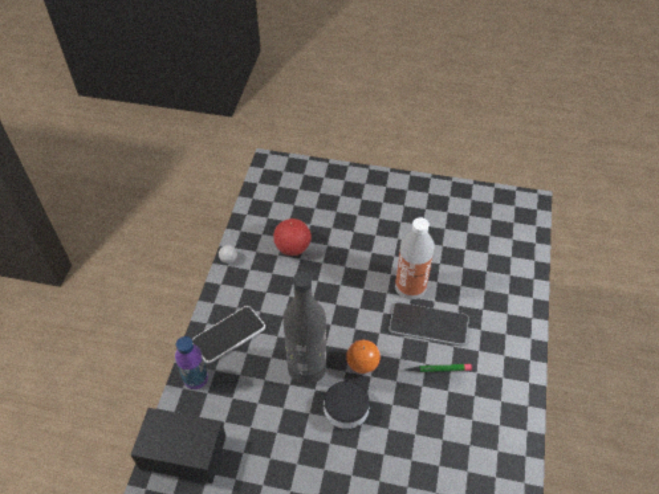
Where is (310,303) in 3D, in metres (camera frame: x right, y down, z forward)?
(-0.031, 0.096, 1.186)

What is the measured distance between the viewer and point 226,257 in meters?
1.511

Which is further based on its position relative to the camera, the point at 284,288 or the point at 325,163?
the point at 325,163

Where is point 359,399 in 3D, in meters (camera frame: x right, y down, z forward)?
(0.057, 0.283, 1.302)

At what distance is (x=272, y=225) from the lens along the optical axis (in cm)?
160.5

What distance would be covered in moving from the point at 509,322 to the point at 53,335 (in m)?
1.621

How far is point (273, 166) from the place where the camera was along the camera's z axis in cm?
172.1

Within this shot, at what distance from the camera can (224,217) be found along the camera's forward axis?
270.9cm

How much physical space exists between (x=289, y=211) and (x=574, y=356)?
123.0 centimetres

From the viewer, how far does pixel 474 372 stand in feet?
4.511

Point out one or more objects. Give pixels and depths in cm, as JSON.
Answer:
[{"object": "phone", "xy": [228, 334], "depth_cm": 141.9}, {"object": "bottle", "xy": [414, 261], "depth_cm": 137.6}, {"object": "can", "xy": [346, 404], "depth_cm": 129.6}, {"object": "box", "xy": [179, 445], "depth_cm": 121.1}]

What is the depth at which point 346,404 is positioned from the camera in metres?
1.296

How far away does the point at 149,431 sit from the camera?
1227 millimetres

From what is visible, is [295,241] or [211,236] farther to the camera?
[211,236]

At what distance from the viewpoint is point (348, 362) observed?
1.354 metres

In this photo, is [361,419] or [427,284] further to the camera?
[427,284]

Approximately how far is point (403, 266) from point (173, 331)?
4.026ft

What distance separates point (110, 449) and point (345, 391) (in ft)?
3.734
